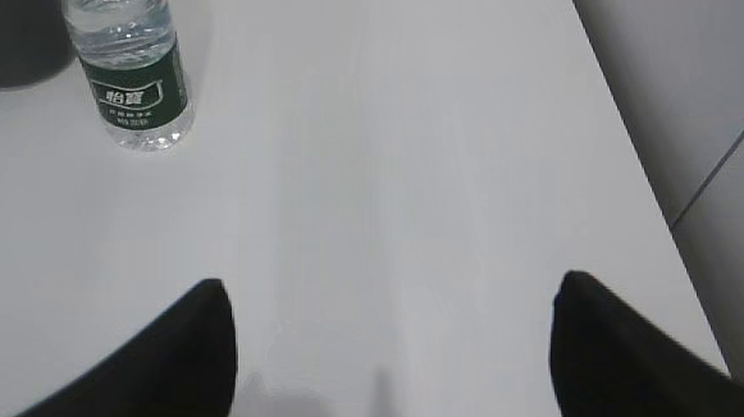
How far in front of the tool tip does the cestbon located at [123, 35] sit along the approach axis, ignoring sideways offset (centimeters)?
Something like 25.6 cm.
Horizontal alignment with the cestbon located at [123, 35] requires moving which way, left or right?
I'm going with left.
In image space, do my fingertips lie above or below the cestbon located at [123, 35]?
In the picture, the fingertips are below the cestbon located at [123, 35].
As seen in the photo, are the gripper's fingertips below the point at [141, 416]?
No.
